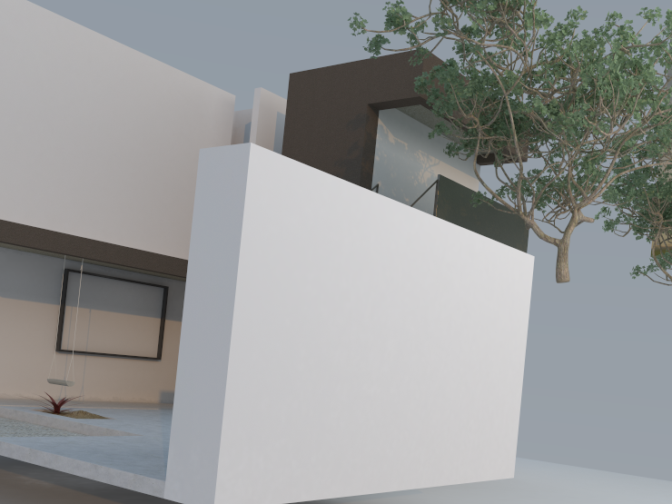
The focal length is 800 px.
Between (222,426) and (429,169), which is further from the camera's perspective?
(429,169)

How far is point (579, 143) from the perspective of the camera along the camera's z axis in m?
9.91

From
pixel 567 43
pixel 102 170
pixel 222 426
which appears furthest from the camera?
pixel 102 170

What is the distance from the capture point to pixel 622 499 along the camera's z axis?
39.1ft

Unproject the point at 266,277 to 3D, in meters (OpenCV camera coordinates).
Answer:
(-0.46, 0.17, 5.37)

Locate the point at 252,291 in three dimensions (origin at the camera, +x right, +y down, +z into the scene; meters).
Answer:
(-0.54, 0.26, 5.27)

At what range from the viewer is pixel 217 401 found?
5.10 m

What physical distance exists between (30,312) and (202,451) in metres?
8.10

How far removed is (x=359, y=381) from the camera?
6124 mm

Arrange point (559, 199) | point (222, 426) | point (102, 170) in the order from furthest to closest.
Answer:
point (102, 170)
point (559, 199)
point (222, 426)

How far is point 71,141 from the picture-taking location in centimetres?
1297

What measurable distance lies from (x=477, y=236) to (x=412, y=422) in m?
1.92

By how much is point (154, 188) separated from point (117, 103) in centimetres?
146

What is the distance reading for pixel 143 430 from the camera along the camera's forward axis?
845 cm

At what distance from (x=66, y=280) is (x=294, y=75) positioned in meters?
5.04

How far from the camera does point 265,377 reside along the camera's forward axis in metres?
5.34

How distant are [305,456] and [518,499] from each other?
6.26 m

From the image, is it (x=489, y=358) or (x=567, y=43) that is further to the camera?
(x=567, y=43)

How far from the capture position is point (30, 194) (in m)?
12.4

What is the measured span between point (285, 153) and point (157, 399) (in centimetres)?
480

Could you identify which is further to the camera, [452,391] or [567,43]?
[567,43]

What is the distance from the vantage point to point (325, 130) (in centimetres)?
1340

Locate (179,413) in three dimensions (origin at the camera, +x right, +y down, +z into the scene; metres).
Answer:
(-1.04, 1.07, 5.31)
